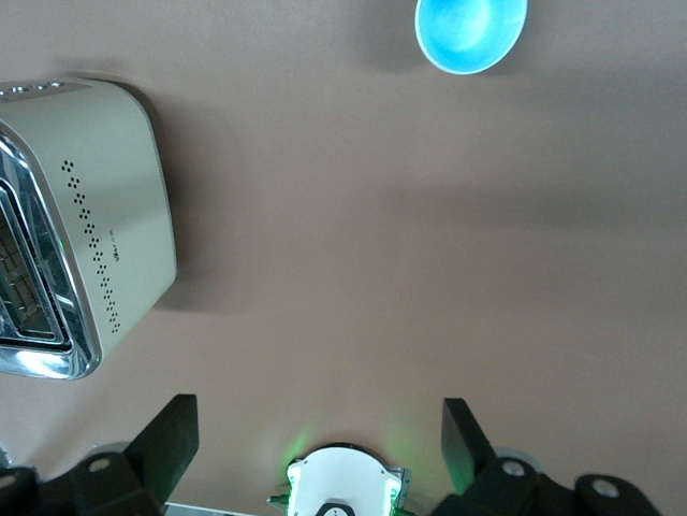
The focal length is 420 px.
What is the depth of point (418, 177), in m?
0.440
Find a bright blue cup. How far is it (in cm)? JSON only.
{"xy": [466, 37], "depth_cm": 36.7}
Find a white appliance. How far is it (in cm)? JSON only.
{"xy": [87, 241], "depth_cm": 34.4}
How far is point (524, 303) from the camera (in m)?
0.498
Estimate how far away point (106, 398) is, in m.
0.676
